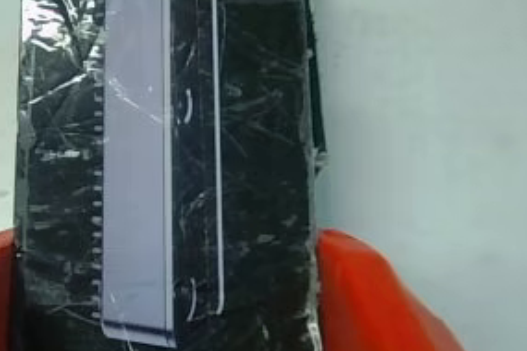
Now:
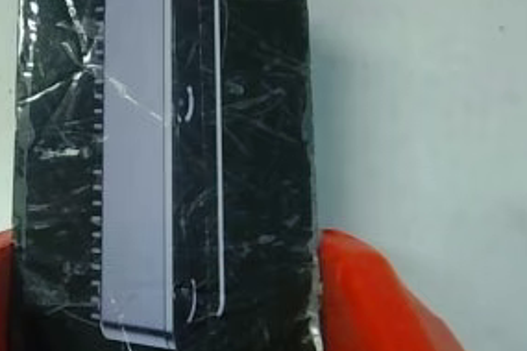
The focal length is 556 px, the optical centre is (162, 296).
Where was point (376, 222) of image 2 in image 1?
[375, 127]
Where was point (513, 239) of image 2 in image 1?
[483, 147]
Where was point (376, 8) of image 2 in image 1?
out of view
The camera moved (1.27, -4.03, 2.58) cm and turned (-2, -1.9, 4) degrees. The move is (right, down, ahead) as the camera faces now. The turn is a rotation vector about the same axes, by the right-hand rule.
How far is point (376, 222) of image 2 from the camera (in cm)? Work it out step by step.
In image 1: (375, 127)
Lens distortion: small
With the camera's turn undone = (375, 127) rotated by (2, 1.9, -4) degrees = (386, 88)
Shift in y = 88 − 222 = -134 px
Pixels from centre = 88 − 296 = -208 px
Depth = (focal length × move down − pixels from centre × move ahead) ÷ shift = (556 × (-4.03) − (-208) × 2.58) ÷ (-134) = (-2240.68 − (-536.64)) ÷ (-134) = -1704.04 ÷ (-134) = 12.7 cm
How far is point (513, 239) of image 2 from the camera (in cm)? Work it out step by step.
In image 1: (483, 147)
Lens distortion: small
With the camera's turn undone = (483, 147) rotated by (2, 1.9, -4) degrees = (499, 99)
Shift in y = 99 − 239 = -140 px
Pixels from centre = 99 − 296 = -197 px
Depth = (focal length × move down − pixels from centre × move ahead) ÷ shift = (556 × (-4.03) − (-197) × 2.58) ÷ (-140) = (-2240.68 − (-508.26)) ÷ (-140) = -1732.42 ÷ (-140) = 12.4 cm
